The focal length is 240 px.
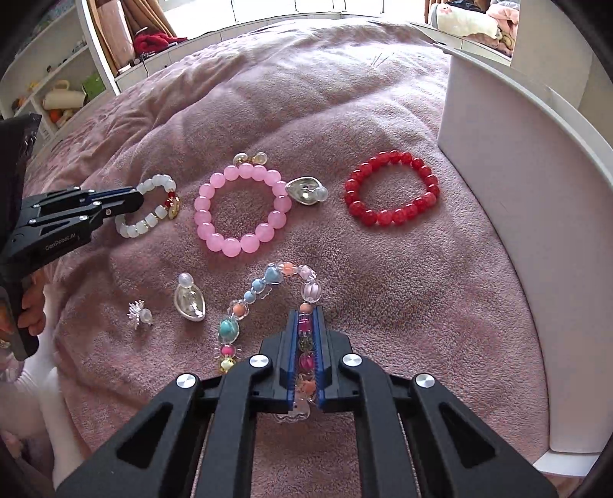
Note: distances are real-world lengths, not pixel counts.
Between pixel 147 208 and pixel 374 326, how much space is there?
19.1 cm

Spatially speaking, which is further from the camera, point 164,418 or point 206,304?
point 206,304

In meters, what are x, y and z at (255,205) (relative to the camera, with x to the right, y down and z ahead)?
(-0.035, -0.034, 0.156)

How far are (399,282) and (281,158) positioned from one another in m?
0.12

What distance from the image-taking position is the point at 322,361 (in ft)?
0.26

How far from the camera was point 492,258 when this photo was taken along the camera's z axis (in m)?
0.12

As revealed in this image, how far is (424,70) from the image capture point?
0.839 feet

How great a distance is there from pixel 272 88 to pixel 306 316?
0.765 ft

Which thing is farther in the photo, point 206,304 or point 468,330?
point 206,304

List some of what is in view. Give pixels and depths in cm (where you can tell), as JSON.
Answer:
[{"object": "spiky earring", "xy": [140, 313], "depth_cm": 12.8}, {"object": "silver heart charm", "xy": [306, 189], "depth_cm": 15.3}, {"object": "pink bracelet", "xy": [241, 208]}, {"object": "white open box", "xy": [509, 161]}, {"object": "red bracelet", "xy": [390, 188]}, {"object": "multicolour bead bracelet", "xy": [260, 285]}]

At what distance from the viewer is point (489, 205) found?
130 mm

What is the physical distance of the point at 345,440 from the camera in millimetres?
89

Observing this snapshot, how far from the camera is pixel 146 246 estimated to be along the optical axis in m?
0.15

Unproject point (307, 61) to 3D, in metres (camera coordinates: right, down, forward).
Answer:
(0.002, -0.263, 0.241)

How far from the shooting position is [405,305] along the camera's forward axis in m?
0.12

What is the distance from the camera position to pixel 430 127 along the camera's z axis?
18.7 cm

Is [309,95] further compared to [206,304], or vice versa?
[309,95]

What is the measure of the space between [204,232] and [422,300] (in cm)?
14.0
